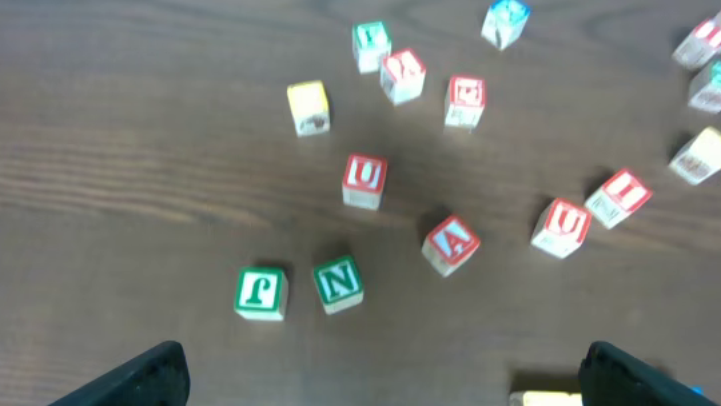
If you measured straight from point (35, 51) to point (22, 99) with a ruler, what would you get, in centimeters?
approximately 5.7 cm
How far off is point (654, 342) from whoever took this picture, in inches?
approximately 12.3 in
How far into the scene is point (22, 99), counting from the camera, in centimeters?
approximately 40.3 cm
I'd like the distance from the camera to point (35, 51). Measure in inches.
approximately 16.8 in
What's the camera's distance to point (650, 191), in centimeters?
approximately 36.6 cm
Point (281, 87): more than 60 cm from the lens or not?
no
